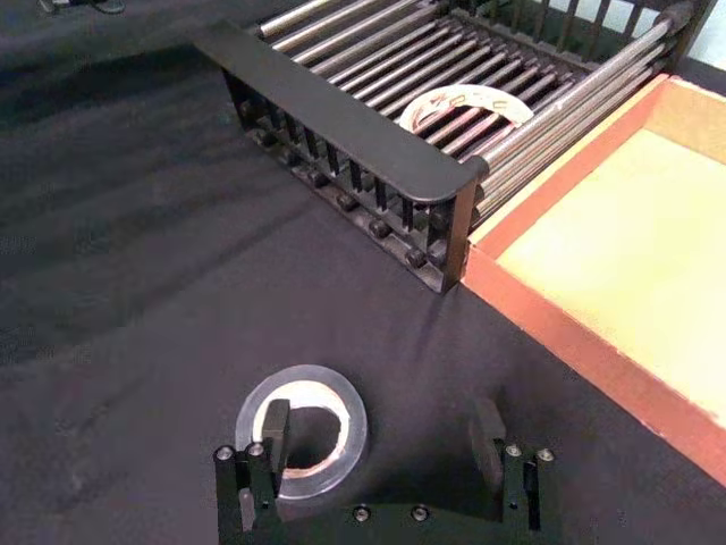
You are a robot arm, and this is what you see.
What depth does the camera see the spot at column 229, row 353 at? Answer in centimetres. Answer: about 24.9 cm
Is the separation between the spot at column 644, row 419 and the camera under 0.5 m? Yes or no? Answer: yes
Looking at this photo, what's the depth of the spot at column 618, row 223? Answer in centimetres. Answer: about 27.5 cm
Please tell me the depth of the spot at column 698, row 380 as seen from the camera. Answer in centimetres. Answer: about 21.7 cm
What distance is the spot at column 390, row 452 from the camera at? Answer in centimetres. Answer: about 21.1 cm
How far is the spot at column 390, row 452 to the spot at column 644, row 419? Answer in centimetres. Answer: about 11.9 cm
